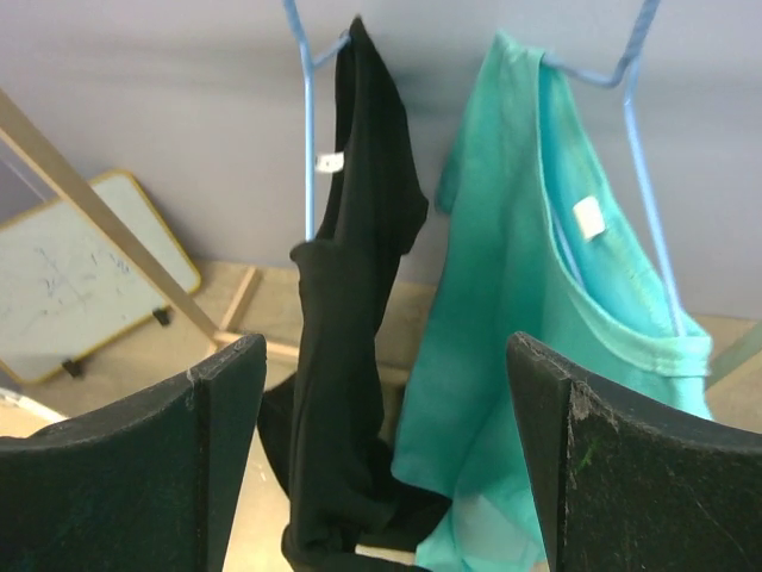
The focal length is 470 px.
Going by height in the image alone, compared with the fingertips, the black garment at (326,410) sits lower.
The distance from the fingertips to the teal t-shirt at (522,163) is 24 cm.
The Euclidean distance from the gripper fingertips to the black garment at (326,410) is 11 cm.
